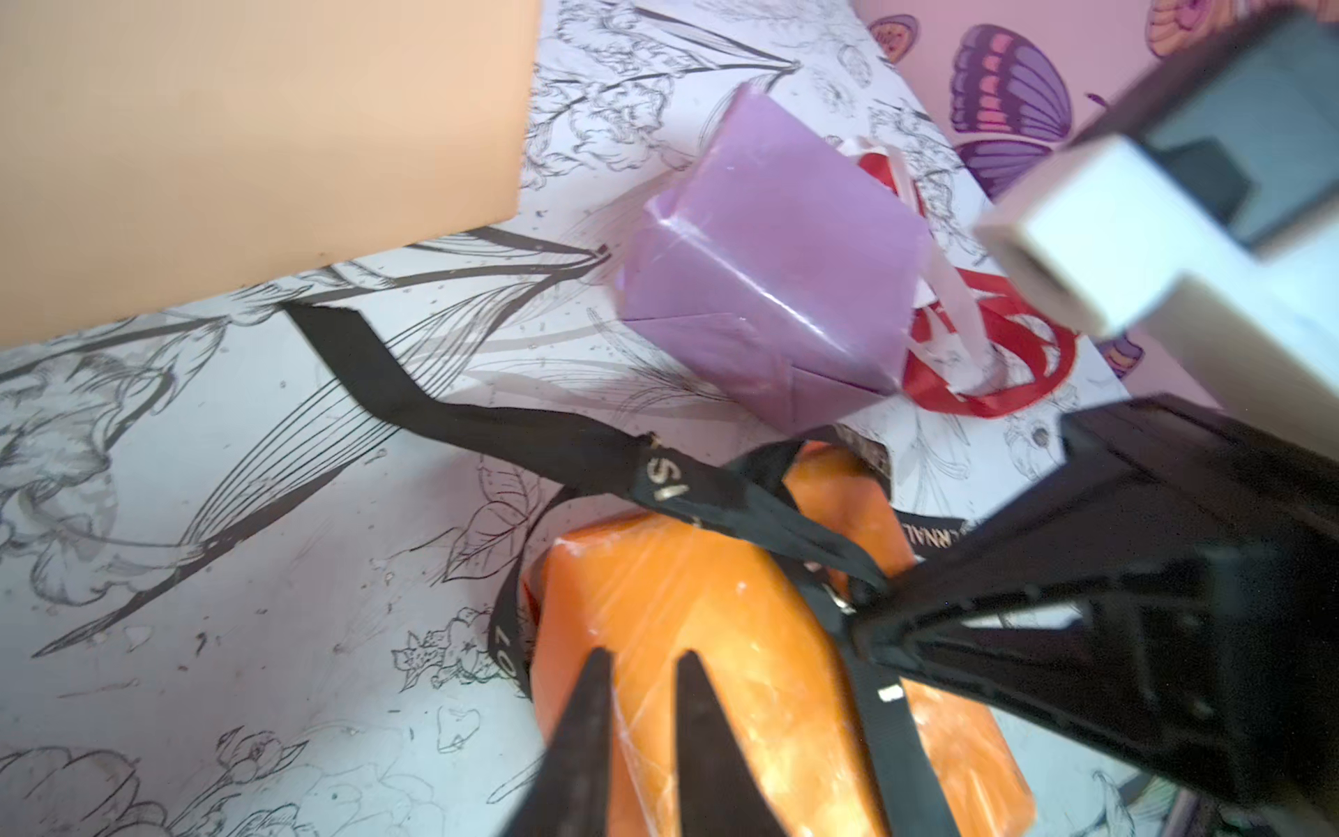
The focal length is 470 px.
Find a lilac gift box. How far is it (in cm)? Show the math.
Position in the image: (778, 251)
Opposite edges: (669, 188), (903, 368)
Size in the image = √((903 - 669)² + (368 - 188)²) = 295 px
True size ≈ 13.6 cm
Depth = focal length · true size / size in the image = 470 · 13.6 / 295 = 21.7 cm
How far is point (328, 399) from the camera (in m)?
0.203
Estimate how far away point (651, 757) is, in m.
0.124
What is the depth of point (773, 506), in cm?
14.4
